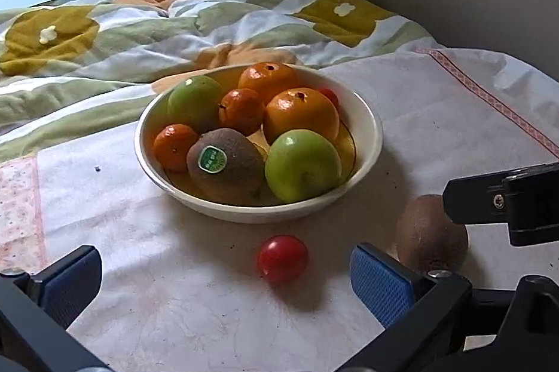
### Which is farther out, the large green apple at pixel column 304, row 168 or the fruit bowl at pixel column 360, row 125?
That would be the fruit bowl.

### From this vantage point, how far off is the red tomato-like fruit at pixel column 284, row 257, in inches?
10.7 in.

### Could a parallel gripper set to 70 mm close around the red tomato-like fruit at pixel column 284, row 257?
Yes.

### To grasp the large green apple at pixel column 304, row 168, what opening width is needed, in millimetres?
roughly 54 mm

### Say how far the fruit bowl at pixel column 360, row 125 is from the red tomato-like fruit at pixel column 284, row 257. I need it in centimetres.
approx 15.6 cm

